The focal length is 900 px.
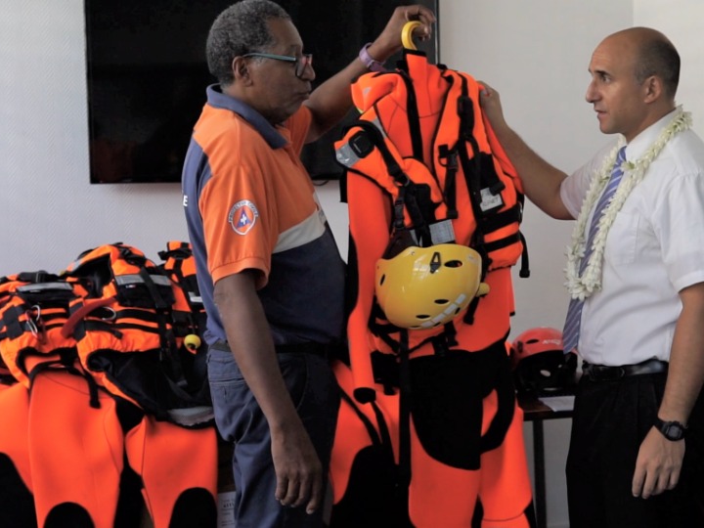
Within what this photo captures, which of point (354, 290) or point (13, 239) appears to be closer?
point (354, 290)

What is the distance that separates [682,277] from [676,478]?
1.26ft

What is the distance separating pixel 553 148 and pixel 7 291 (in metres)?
1.94

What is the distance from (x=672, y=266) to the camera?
1.69 meters

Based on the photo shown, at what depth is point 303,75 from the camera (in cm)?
172

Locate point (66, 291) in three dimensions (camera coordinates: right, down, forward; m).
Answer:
(-0.79, 0.08, 2.50)

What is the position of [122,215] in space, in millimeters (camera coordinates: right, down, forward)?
(-767, -162, 3017)

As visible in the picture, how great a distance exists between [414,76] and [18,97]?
152 cm

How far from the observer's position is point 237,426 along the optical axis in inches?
65.3

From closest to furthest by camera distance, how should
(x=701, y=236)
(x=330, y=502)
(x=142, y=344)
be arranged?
(x=701, y=236) < (x=330, y=502) < (x=142, y=344)

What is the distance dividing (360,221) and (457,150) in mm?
281

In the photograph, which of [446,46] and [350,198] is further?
[446,46]

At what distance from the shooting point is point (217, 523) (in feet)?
7.83

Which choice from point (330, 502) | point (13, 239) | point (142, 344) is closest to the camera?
point (330, 502)

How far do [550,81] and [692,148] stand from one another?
1557 mm

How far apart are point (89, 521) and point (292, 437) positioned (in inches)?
38.9

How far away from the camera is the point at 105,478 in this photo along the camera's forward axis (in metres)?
2.29

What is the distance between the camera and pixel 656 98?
1819 millimetres

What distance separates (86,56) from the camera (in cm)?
290

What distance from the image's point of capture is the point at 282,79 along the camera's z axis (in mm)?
1687

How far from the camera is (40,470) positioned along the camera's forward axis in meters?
2.25

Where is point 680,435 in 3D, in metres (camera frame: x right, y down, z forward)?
(0.62, 0.32, 1.68)

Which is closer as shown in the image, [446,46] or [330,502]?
[330,502]
